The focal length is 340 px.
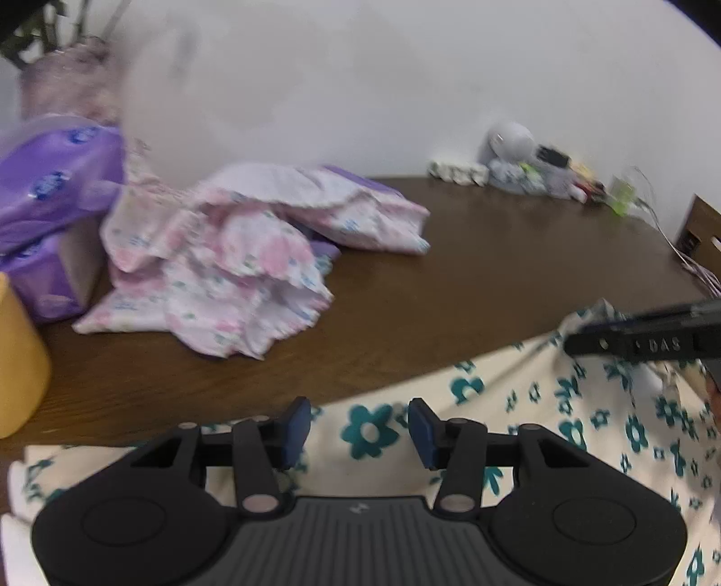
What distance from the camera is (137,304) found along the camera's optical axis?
0.683 ft

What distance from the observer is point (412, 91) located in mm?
433

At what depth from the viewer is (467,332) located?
0.242m

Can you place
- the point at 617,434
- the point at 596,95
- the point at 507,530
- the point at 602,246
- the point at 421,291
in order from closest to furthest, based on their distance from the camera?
the point at 507,530, the point at 617,434, the point at 421,291, the point at 602,246, the point at 596,95

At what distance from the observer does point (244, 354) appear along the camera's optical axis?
20.5 centimetres

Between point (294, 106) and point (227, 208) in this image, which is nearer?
point (227, 208)

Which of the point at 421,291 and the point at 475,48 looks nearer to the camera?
the point at 421,291

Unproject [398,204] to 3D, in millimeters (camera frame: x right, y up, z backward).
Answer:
(39, 122, -321)

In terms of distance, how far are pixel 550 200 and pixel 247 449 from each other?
27.73 inches

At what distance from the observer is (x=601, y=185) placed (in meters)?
0.701

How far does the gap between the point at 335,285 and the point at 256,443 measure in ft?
0.642

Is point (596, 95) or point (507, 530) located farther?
point (596, 95)

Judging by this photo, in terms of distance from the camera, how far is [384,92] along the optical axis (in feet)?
1.379

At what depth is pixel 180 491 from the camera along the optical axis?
0.191ft

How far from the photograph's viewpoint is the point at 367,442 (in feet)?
0.529

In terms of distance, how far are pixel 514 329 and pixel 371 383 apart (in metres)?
0.131

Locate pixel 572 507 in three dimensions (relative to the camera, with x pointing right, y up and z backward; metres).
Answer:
(0.043, -0.037, -0.051)

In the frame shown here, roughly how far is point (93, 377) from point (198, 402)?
0.087 metres

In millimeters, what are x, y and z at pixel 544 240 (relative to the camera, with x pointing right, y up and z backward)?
(252, 119, -399)

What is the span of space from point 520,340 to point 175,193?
317 millimetres

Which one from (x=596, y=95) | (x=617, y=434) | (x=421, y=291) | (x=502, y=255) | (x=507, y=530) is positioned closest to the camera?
(x=507, y=530)

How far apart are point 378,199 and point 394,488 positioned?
0.854 ft

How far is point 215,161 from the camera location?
1.297 feet
